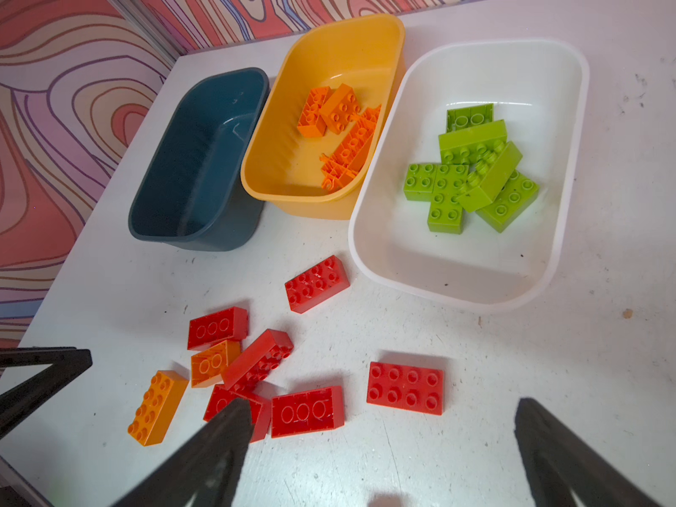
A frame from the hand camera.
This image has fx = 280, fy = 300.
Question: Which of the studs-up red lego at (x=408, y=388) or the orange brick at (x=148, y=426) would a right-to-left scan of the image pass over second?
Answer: The orange brick.

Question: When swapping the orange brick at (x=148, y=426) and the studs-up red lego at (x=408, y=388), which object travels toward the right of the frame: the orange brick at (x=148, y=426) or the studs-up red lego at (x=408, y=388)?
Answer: The orange brick.

